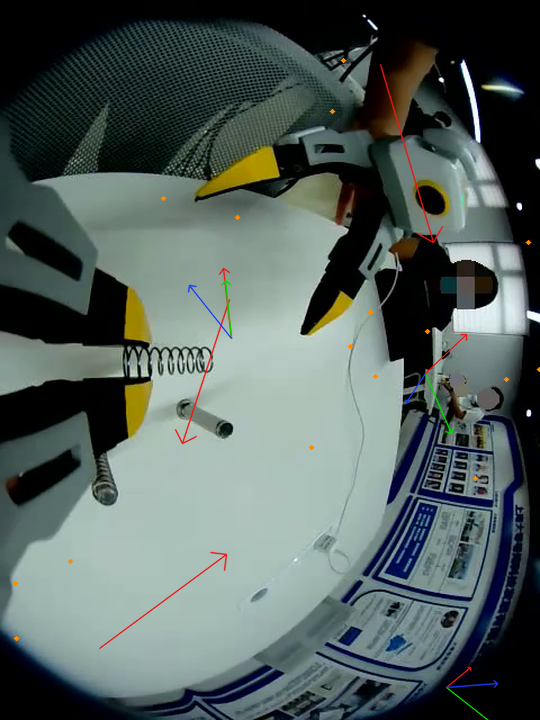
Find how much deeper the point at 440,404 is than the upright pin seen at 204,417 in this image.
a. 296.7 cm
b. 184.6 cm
b
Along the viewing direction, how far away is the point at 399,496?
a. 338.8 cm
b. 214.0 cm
b
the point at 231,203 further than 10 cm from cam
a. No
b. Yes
b
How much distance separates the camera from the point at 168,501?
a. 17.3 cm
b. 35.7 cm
a
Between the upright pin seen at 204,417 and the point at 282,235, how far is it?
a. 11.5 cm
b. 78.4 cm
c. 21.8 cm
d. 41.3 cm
c
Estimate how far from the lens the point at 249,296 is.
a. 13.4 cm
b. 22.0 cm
b
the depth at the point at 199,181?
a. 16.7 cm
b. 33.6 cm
a
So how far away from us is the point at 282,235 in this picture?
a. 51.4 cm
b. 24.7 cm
b
